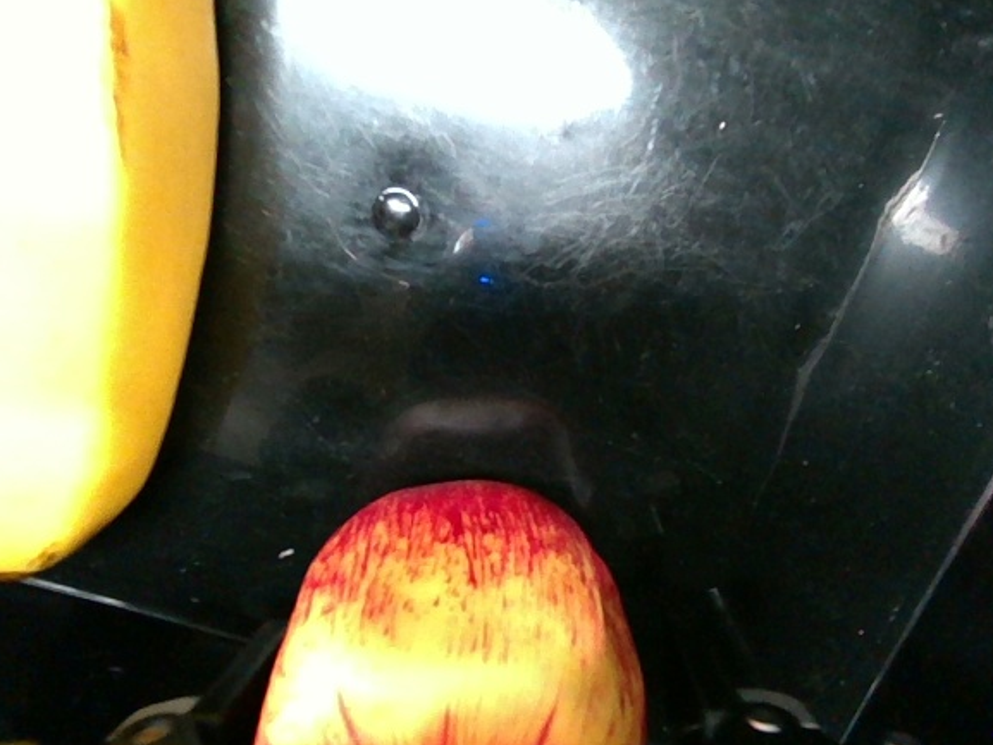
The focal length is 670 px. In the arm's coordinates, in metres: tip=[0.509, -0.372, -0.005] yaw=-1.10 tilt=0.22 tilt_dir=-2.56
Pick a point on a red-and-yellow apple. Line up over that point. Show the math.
Red-and-yellow apple: pixel (450, 647)
Going straight down, the gripper lands at: (486, 634)
Error right in the image ≈ -0.001 m
Error up in the image ≈ 0.041 m
Image right, in the arm's axes = (cos(yaw), sin(yaw)) = (cos(-1.10), sin(-1.10)) = (0.454, -0.891)
Image up, in the arm's axes = (-sin(yaw), cos(yaw)) = (0.891, 0.454)
Move = error right * image right + error up * image up = -0.001 * (0.454, -0.891) + 0.041 * (0.891, 0.454) = (0.036, 0.020) m
New position = tip + move = (0.509, -0.372) + (0.036, 0.020) = (0.545, -0.352) m
Distance to move = sqrt(0.036^2 + 0.020^2) = 0.041 m
Lined up before moving (within 0.02 m)? 0.041 >= 0.02, so no
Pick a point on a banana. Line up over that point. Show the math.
Banana: pixel (76, 258)
Going straight down, the gripper lands at: (486, 634)
Error right in the image ≈ -0.059 m
Error up in the image ≈ 0.098 m
Image right, in the arm's axes = (cos(yaw), sin(yaw)) = (cos(-1.10), sin(-1.10)) = (0.454, -0.891)
Image up, in the arm's axes = (-sin(yaw), cos(yaw)) = (0.891, 0.454)
Move = error right * image right + error up * image up = -0.059 * (0.454, -0.891) + 0.098 * (0.891, 0.454) = (0.061, 0.097) m
New position = tip + move = (0.509, -0.372) + (0.061, 0.097) = (0.570, -0.275) m
Distance to move = sqrt(0.061^2 + 0.097^2) = 0.115 m
Lined up before moving (within 0.02 m)? 0.115 >= 0.02, so no
